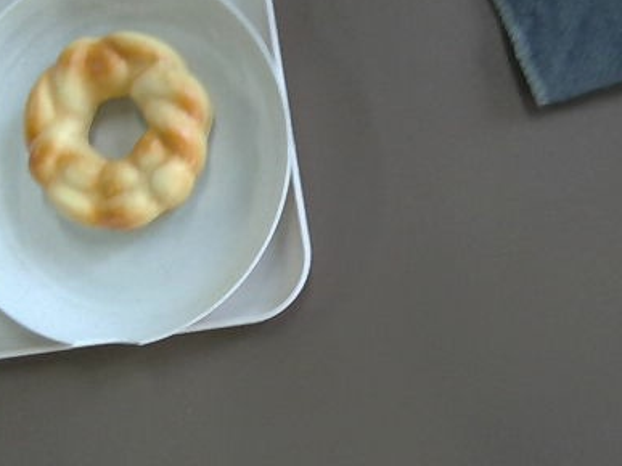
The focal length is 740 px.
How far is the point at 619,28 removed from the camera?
0.35 meters

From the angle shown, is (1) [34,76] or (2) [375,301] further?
(1) [34,76]

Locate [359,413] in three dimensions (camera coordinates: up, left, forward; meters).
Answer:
(-0.091, -0.024, 0.369)

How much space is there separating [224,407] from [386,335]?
9.5 centimetres

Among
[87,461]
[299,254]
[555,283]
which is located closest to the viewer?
[555,283]

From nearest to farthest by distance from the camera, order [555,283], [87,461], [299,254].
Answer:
[555,283] < [299,254] < [87,461]

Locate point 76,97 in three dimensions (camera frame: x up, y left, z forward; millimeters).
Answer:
(70, 122, 391)

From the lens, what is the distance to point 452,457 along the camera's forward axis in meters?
0.36

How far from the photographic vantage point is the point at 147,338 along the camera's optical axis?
14.71 inches

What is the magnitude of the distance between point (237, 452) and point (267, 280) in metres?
0.09

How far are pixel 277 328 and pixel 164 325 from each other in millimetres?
57

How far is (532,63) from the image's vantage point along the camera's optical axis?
35.1cm

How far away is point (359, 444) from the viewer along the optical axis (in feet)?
1.21

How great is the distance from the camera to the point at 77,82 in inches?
15.33

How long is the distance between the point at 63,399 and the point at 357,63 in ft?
0.80

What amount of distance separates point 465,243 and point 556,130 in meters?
0.07

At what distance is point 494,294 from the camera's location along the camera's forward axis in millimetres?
357

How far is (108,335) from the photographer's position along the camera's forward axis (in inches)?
15.21

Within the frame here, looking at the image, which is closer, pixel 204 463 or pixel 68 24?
pixel 204 463

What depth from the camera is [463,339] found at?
0.36 meters

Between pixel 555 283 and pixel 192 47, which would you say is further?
pixel 192 47

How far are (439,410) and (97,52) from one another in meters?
0.25

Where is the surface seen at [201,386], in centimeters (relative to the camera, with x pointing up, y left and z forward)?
(-8.1, 5.8, 39.1)
